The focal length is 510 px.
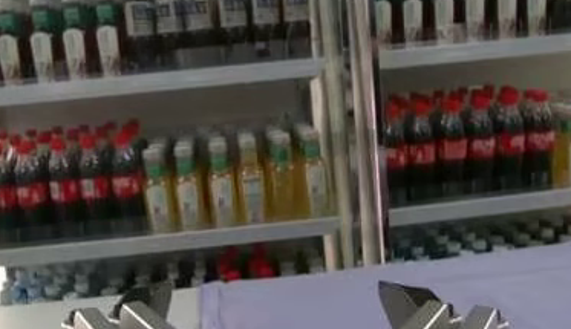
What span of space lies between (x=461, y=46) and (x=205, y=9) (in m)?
0.584

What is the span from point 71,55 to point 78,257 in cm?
45.2

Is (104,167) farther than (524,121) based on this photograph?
No

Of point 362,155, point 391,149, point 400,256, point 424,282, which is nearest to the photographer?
point 424,282

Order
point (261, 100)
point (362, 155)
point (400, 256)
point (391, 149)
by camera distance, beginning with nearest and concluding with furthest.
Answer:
point (362, 155) < point (391, 149) < point (400, 256) < point (261, 100)

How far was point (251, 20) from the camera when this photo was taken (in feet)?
3.825

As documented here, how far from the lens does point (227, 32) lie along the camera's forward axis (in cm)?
114.3

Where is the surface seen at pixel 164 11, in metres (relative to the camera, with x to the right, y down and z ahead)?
(-0.271, -0.341, 1.109)

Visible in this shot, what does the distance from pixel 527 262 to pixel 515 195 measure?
63.9 cm

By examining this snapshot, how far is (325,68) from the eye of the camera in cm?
113.6

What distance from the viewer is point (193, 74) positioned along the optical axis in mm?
1097

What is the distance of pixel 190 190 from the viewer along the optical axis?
3.702ft

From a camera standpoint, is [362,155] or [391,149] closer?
[362,155]

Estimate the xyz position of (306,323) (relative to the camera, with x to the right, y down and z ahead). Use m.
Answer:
(0.020, 0.159, 0.507)

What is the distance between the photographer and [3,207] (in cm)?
107.9

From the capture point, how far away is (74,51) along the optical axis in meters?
1.089

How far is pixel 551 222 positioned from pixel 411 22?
2.353 feet

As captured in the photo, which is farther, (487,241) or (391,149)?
(487,241)

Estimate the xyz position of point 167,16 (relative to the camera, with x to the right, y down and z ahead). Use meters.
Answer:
(-0.265, -0.332, 1.113)

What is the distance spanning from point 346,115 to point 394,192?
0.831 feet

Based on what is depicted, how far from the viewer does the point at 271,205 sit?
116.9 centimetres

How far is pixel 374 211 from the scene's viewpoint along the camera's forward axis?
41.79 inches

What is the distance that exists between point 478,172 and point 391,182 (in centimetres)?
21.1
